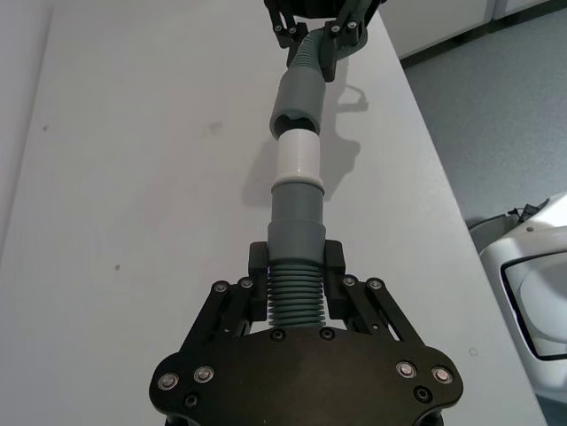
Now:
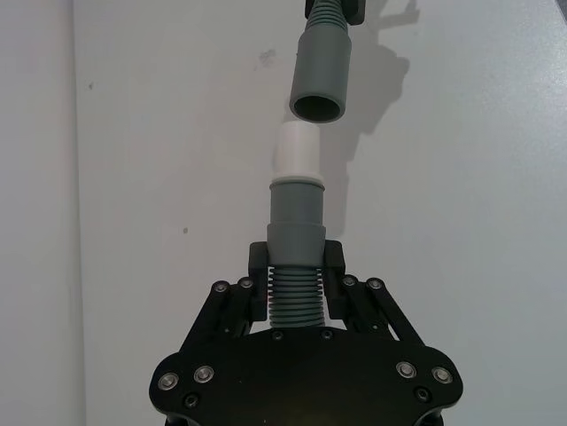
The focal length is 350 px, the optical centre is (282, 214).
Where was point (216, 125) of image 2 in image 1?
[163, 176]
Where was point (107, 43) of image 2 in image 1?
[71, 94]
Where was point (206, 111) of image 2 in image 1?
[156, 164]
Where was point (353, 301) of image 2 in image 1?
on the gripper
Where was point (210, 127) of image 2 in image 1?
[157, 177]
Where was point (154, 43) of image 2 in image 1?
[117, 102]
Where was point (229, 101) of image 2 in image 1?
[177, 158]
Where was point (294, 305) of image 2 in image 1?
moved
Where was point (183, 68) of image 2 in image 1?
[140, 126]
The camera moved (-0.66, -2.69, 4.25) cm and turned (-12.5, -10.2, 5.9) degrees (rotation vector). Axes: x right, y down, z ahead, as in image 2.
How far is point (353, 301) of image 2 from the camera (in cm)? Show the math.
Same point in image 1: it moves with the camera, so can't triangulate
Depth ≈ 13.2 cm
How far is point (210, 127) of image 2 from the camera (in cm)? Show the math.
Same point in image 1: (157, 177)
Lens distortion: small
With the camera's turn undone = (157, 177) rotated by (12.5, 10.2, -5.9) degrees = (213, 111)
Shift in y = 111 - 127 = -16 px
Pixels from centre = 111 - 214 = -103 px
Depth = (focal length * move down - pixels from centre * move ahead) / shift = (350 * (-2.69) - (-103) * 4.25) / (-16) = (-941.5 - (-437.75)) / (-16) = -503.75 / (-16) = 31.5 cm
